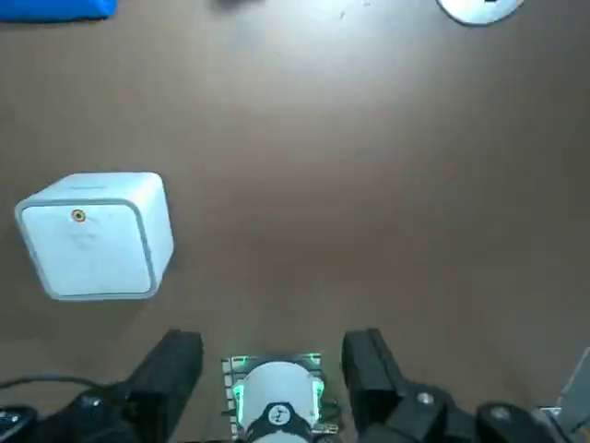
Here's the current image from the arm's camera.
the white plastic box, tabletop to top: 4.7 inches
